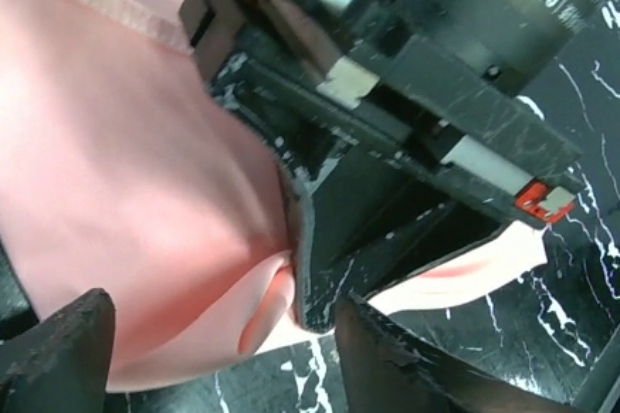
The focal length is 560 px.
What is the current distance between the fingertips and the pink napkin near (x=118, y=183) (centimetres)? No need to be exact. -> 6
